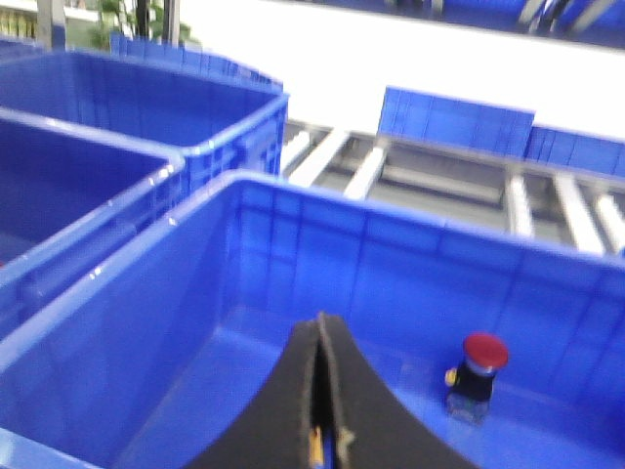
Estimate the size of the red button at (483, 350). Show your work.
Physical size ~ 3.5 cm
Endpoints: (465, 350), (507, 350)
Size in the image = 507 - 465 = 42 px
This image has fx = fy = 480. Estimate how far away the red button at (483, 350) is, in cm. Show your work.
Distance = focal length * physical size / size in the image = 480 * 3.5 / 42 = 40.0 cm
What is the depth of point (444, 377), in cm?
46.1
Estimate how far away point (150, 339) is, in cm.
36.6
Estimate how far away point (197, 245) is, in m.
0.40
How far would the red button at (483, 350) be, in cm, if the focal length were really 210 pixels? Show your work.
Distance = focal length * physical size / size in the image = 210 * 3.5 / 42 = 17.5 cm
